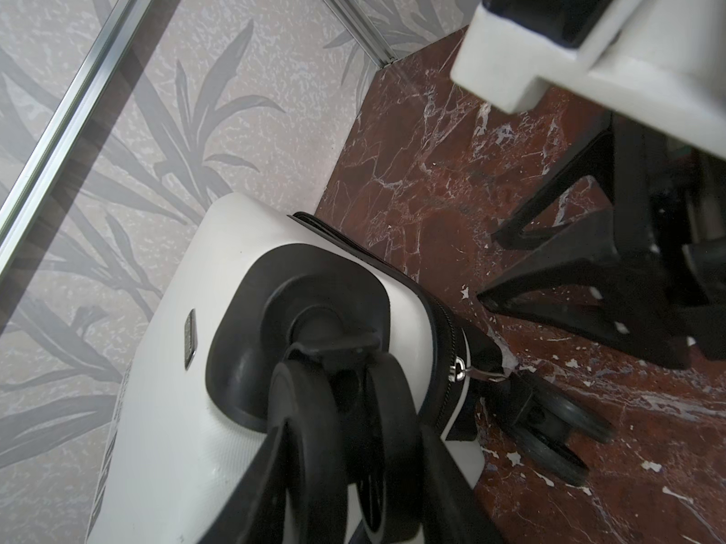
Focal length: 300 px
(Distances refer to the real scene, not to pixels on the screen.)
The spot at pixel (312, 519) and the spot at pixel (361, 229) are 17.9 in apart.
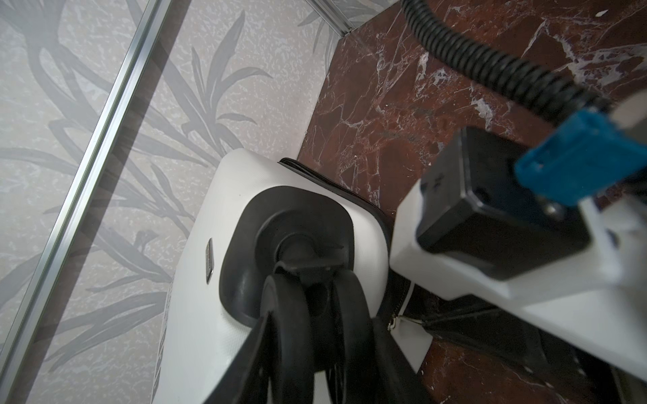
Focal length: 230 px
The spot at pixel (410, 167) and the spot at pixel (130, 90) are 21.1 in apart.
